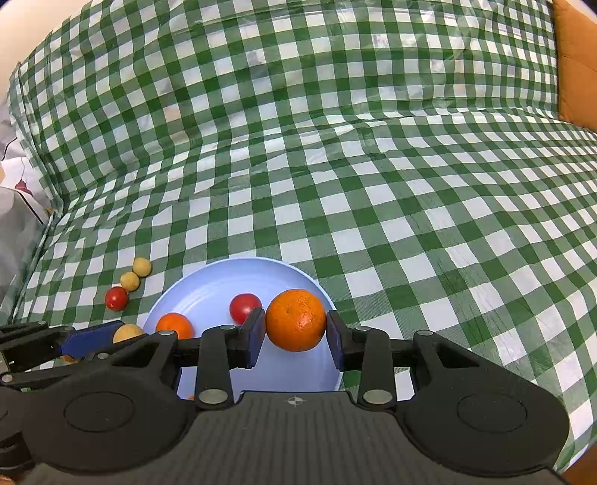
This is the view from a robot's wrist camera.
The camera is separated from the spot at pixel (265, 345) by 24.6 cm.
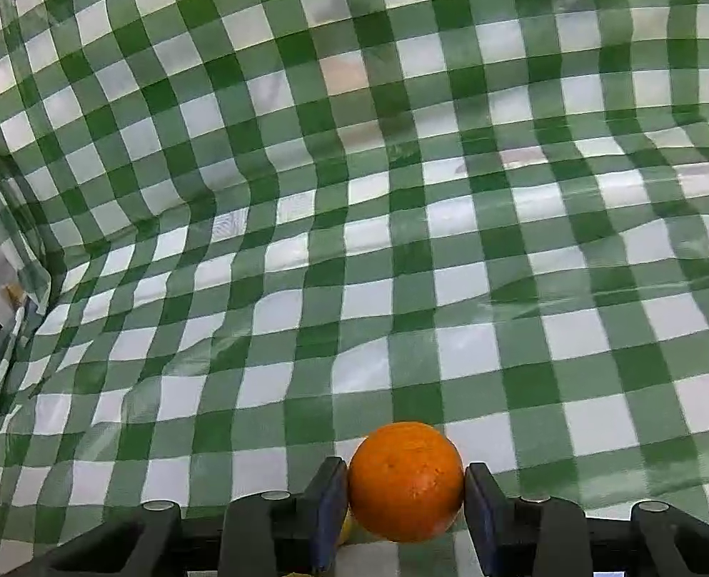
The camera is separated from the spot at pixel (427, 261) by 35.2 cm.
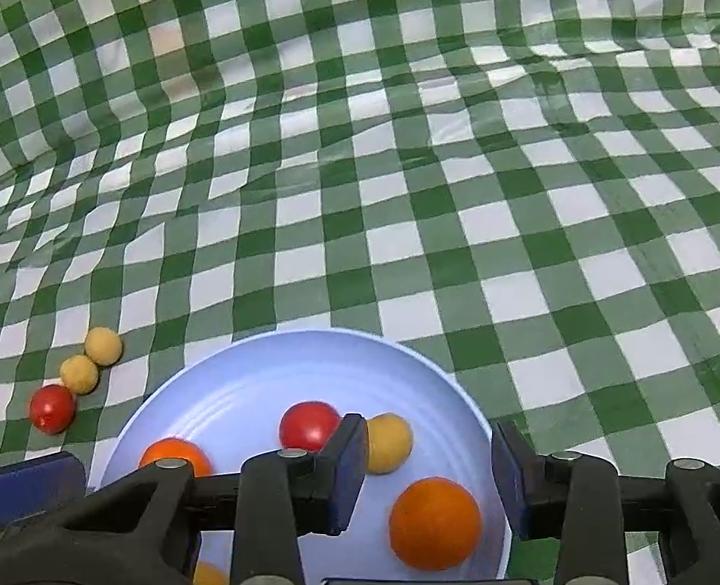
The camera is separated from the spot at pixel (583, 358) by 27.1 cm.
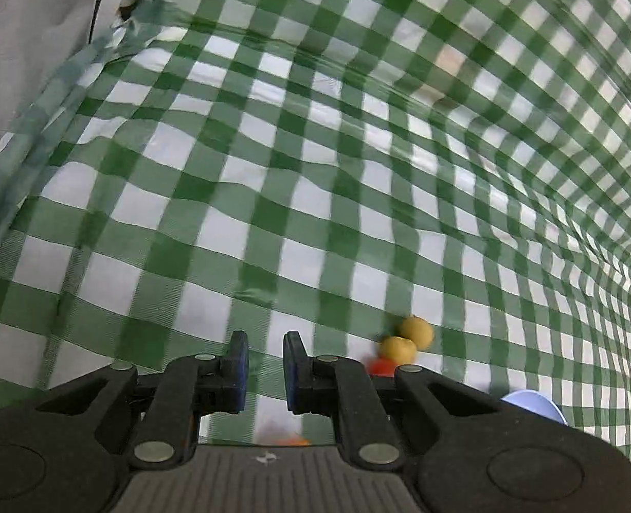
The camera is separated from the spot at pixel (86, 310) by 19.0 cm.
